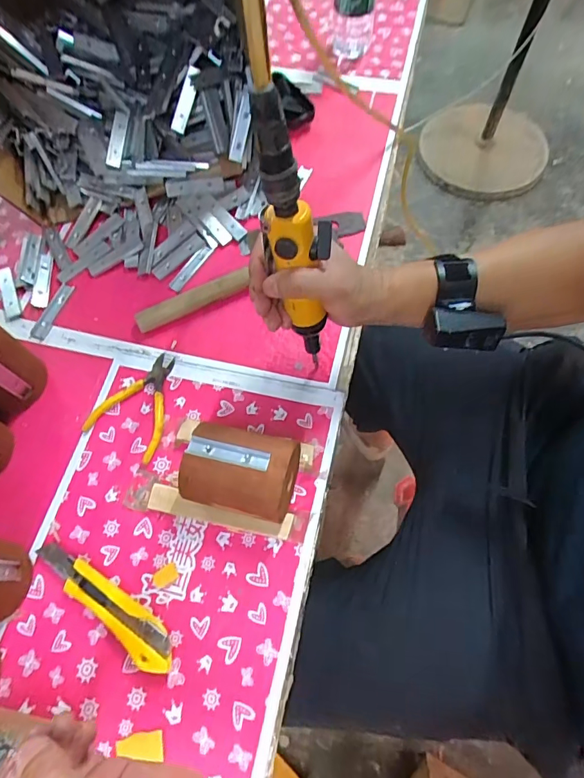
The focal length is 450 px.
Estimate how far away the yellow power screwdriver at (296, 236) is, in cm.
39.3
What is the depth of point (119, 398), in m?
0.519
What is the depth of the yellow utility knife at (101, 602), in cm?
43.6
